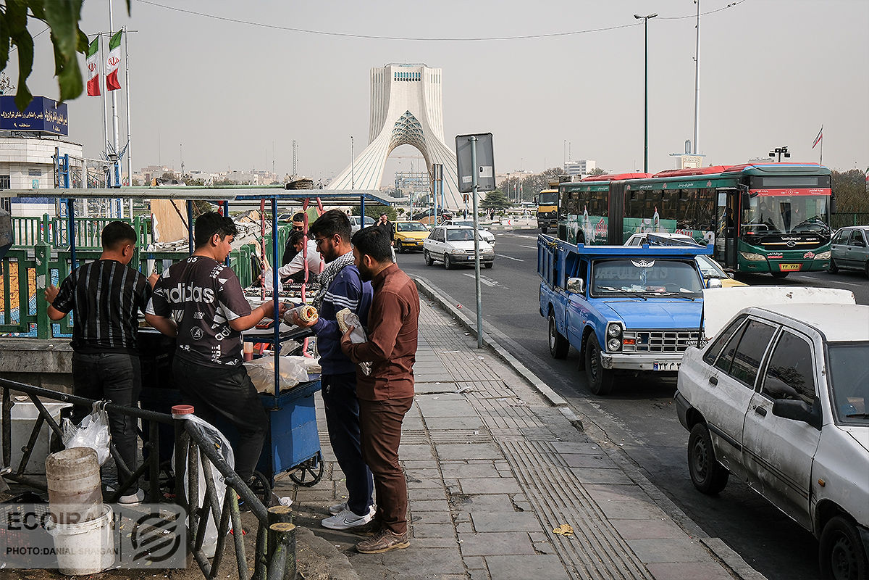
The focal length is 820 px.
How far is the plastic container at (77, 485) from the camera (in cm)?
397.9
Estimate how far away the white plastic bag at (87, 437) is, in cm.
475.8
